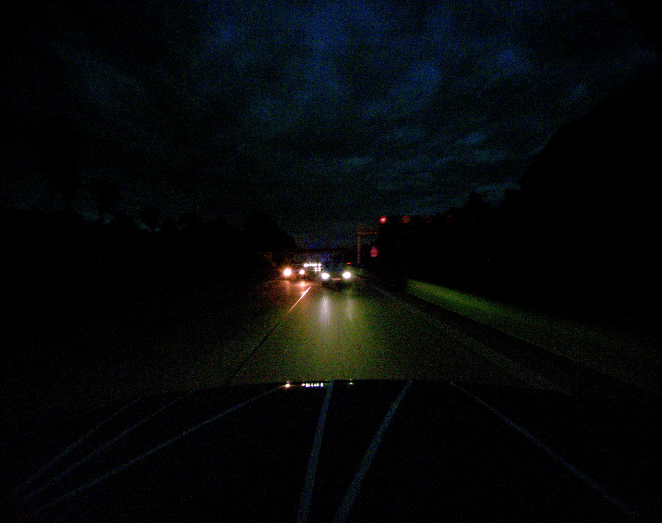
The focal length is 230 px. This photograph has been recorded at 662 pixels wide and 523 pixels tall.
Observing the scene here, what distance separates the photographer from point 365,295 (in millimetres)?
10826

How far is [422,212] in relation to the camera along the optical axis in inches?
1561

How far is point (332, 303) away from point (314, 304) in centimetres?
75

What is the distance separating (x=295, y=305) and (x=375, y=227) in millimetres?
33903

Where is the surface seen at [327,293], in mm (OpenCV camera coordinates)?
(-239, 1538, 12032)

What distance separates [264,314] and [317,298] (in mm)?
3373

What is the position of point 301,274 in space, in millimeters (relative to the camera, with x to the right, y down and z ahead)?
(-3031, 1009, 22633)

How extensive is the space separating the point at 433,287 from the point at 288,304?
18.4ft

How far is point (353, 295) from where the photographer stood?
11.2m

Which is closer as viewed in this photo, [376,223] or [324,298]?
[324,298]

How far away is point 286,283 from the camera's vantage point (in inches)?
734

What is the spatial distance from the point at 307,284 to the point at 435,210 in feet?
100

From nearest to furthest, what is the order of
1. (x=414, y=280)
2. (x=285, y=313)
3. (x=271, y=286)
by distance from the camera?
(x=285, y=313) → (x=414, y=280) → (x=271, y=286)

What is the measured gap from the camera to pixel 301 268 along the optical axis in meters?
24.9

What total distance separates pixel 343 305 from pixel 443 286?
3.46 m

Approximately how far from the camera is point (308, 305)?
917cm

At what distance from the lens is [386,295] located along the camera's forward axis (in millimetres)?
10799

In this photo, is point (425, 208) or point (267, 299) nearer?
point (267, 299)

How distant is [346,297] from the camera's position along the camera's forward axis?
1060cm

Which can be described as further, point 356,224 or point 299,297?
point 356,224

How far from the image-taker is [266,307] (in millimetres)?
9007

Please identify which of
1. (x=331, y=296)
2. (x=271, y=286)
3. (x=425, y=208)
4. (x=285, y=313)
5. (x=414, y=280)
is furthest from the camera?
(x=425, y=208)

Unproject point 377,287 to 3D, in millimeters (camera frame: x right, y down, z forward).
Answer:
(2669, 1398, 13775)
